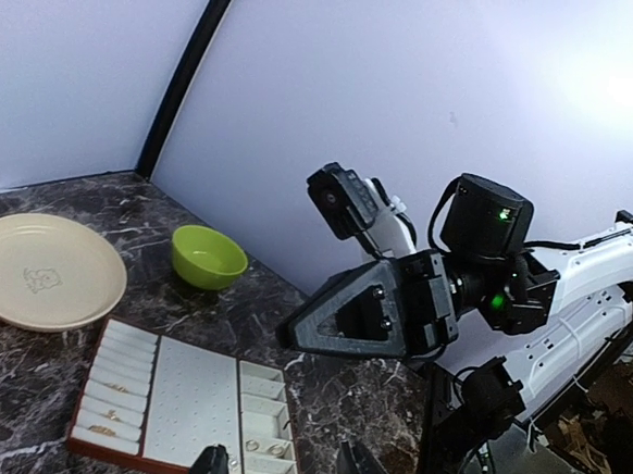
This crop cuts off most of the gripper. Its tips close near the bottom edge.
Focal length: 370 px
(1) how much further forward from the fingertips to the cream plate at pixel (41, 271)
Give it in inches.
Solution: 11.1 in
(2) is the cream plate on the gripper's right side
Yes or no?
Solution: no
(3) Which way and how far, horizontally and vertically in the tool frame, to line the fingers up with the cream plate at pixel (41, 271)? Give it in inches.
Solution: 11.0 in left, then 3.0 in down
